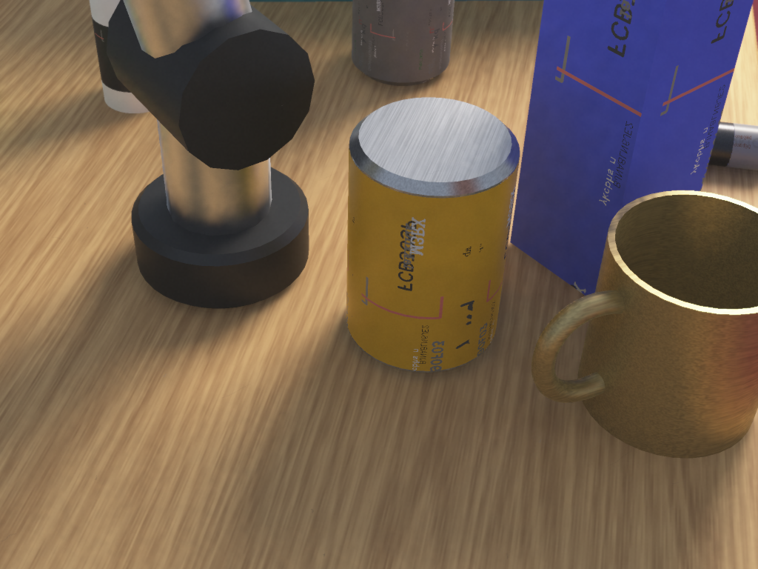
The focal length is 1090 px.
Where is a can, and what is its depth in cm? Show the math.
Location: (428, 231)
Opposite edges: (404, 370), (441, 98)
Span in pixels = sqrt((441 - 404)^2 + (370 - 98)^2) = 275 px
True span: about 12.6 cm
Depth = focal length * true span / span in pixels = 1090 * 12.6 / 275 = 49.9 cm
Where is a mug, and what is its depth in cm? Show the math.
Location: (662, 342)
Opposite edges: (644, 196), (644, 450)
Span in pixels = 450 - 196 = 254 px
True span: about 11.2 cm
Depth = focal length * true span / span in pixels = 1090 * 11.2 / 254 = 48.1 cm
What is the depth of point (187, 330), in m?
0.534
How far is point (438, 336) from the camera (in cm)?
49.7
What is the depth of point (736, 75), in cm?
73.9
